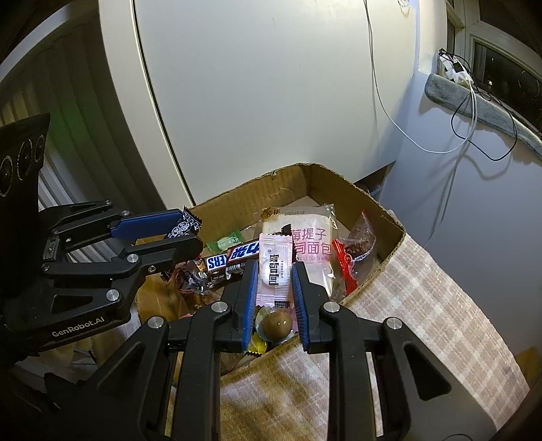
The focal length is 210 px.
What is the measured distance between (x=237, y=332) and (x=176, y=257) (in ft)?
0.234

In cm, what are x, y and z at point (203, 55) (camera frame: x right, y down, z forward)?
(-8.2, -18.9, 18.7)

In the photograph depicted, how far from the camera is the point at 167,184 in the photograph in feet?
0.868

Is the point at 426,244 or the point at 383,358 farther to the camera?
the point at 426,244

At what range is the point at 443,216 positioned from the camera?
50.1cm

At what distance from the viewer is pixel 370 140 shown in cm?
46.6

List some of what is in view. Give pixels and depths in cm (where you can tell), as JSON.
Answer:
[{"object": "white bread pack", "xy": [312, 244], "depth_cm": 19.8}, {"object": "white-pink snack packet", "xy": [274, 271], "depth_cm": 12.3}, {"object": "green candy", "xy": [225, 243]}, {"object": "cardboard box", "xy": [372, 207], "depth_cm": 21.8}, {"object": "checked cloth", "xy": [423, 305], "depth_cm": 18.0}, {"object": "red-brown packet", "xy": [360, 241], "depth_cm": 19.1}]

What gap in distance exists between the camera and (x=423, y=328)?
0.161 metres

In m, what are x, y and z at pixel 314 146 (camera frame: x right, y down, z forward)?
(0.082, -0.130, 0.382)

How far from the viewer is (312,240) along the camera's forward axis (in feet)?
0.657

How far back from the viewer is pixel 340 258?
18.4 cm

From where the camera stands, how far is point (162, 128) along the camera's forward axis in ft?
0.722

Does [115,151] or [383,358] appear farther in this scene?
[115,151]

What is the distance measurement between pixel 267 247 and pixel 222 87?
0.216 m

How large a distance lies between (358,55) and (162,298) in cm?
49.6

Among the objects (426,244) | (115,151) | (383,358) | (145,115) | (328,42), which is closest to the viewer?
(383,358)

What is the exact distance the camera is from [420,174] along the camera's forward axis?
54.1 centimetres

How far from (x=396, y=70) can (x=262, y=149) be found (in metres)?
0.399
